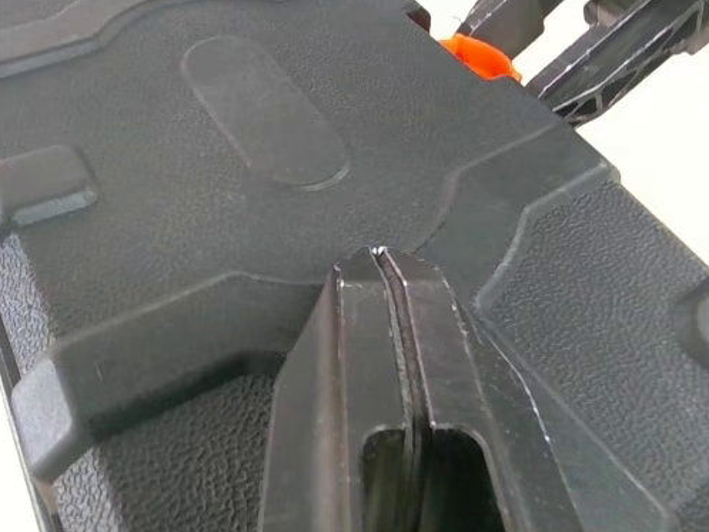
**How far is the spot at (502, 178) from where the picture was taken?
A: 2.0 cm
B: 7.0 cm
C: 13.0 cm
D: 3.7 cm**
C

**Which is closer: the spot at (529, 345), the lid at (234, 109)?
A: the spot at (529, 345)
B: the lid at (234, 109)**
A

**How far back from the spot at (149, 474) is the spot at (103, 99) along the optical axis?
A: 2.0 cm
B: 4.4 cm**
B

**Is the latch at (481, 56) more than 30 cm from where the picture was taken?
A: Yes
B: No**
B

**how far apart the lid at (234, 109) and the latch at (481, 56)
A: 6.2 cm
B: 9.4 cm
C: 4.1 cm**
A

**The spot at (502, 178) is how far from the spot at (149, 474)?
A: 9.5 cm
B: 2.7 cm
C: 5.0 cm
D: 1.4 cm**
A

**Camera-to-spot at (584, 361) range?
A: 17.9 cm
B: 10.9 cm
C: 47.9 cm
D: 29.3 cm**
B

